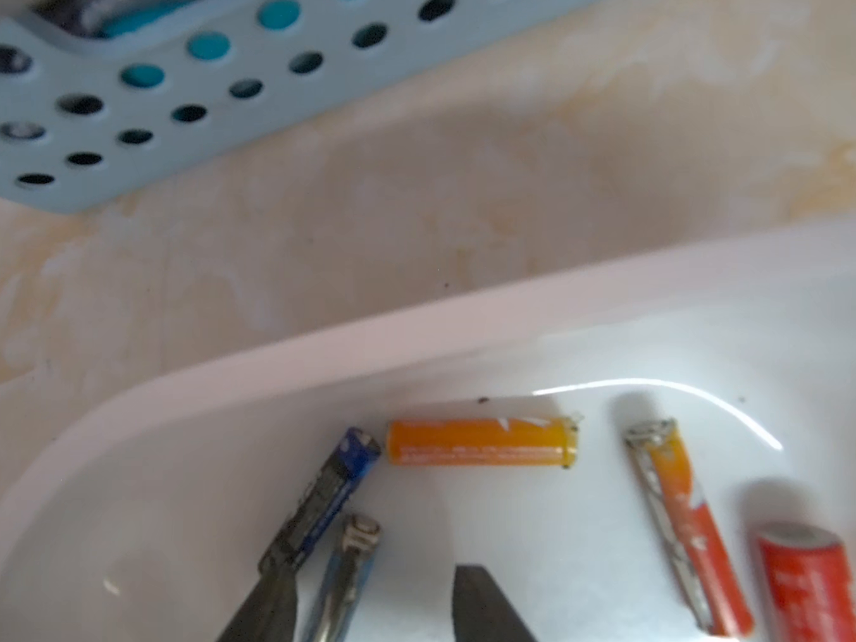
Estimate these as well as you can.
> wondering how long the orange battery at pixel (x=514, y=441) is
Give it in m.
0.043 metres
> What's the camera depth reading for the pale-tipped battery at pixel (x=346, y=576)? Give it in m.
0.108 metres
